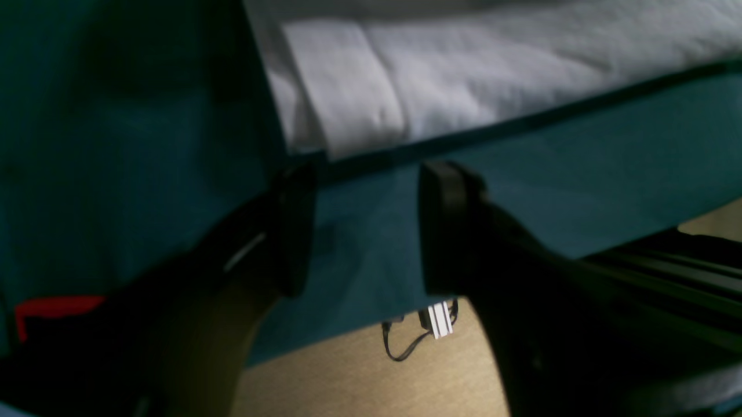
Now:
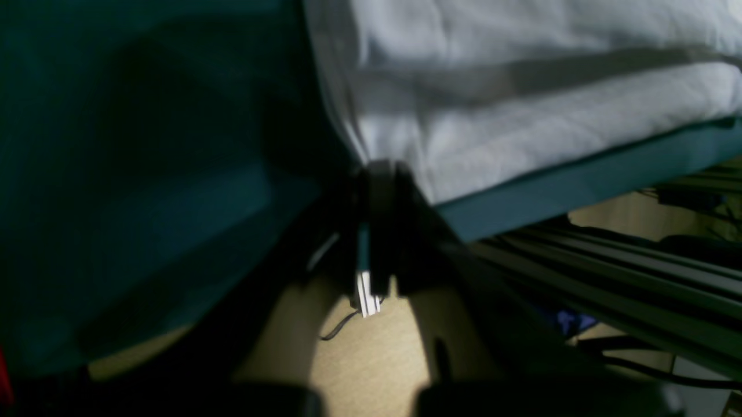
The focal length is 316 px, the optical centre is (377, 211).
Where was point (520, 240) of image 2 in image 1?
[591, 261]
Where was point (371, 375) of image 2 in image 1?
[448, 400]
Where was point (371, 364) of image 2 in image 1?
[447, 388]
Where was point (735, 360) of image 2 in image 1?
out of view
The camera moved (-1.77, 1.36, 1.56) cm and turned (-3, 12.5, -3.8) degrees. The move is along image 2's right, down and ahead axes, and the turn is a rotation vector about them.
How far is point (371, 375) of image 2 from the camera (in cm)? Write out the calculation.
Same point in image 1: (448, 400)
Lens distortion: small
Without the rotation = (448, 400) rotated by (3, -12.5, 3.8) degrees = (365, 377)
Shift in x = 365 - 371 = -6 px, too small to triangulate
Estimated depth ≈ 110.4 cm
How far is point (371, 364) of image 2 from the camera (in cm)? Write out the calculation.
Same point in image 1: (447, 388)
Lens distortion: small
Without the rotation = (447, 388) rotated by (3, -12.5, 3.8) degrees = (365, 365)
Shift in x = 365 - 371 = -6 px, too small to triangulate
Estimated depth ≈ 109.8 cm
